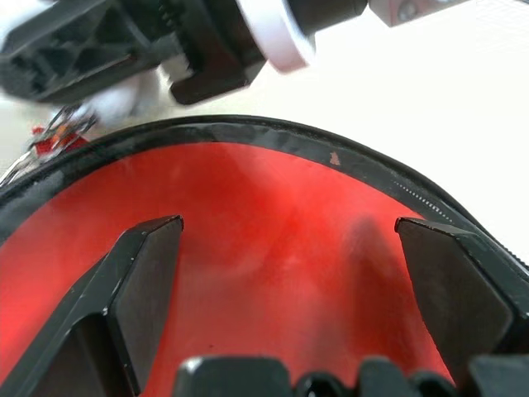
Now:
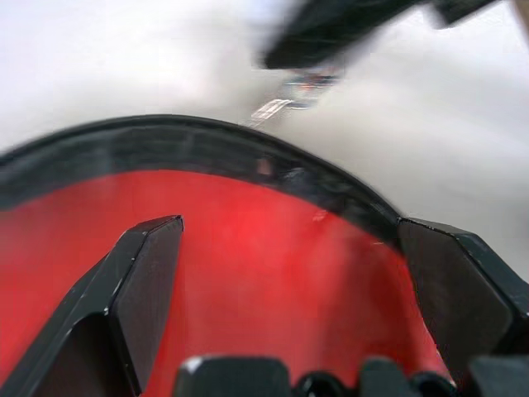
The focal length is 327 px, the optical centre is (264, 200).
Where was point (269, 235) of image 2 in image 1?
[325, 213]
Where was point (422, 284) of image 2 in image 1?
on the gripper
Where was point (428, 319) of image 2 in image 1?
on the gripper
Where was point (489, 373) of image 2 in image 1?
on the gripper
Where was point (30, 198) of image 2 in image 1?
[116, 159]
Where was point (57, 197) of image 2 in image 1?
[138, 160]
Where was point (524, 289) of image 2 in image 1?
on the gripper
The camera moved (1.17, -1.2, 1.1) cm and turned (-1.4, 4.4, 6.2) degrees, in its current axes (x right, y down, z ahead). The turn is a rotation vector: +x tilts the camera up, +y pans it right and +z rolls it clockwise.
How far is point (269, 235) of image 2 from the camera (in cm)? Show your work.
In image 1: (325, 213)
Lens distortion: small
With the camera's turn undone = (325, 213) rotated by (1.4, -4.4, -6.2) degrees = (300, 200)
Disparity in y = 200 - 235 = -35 px
Pixels from centre = 200 - 200 = 0 px
Depth = (focal length × move down - pixels from centre × move ahead) / disparity = (327 × (-1.2) - 0 × 1.1) / (-35) = (-392.4 - 0) / (-35) = -392.4 / (-35) = 11.2 cm
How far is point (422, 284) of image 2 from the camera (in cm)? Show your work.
In image 1: it moves with the camera, so can't triangulate
Estimated depth ≈ 8.7 cm
